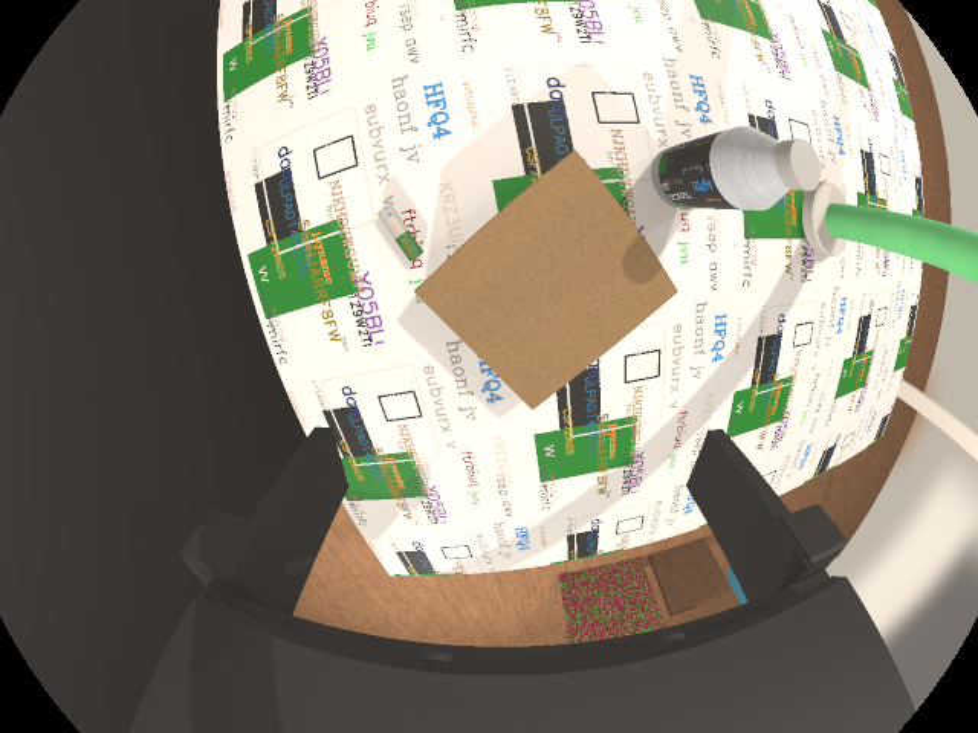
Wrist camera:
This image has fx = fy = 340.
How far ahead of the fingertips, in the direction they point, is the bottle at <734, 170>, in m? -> 0.108 m
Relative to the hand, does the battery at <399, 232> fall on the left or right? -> left
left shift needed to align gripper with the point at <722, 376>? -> no
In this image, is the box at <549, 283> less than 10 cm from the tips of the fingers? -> no
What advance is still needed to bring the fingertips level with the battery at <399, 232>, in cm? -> 20.2 cm
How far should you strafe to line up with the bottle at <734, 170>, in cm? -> 13.5 cm right
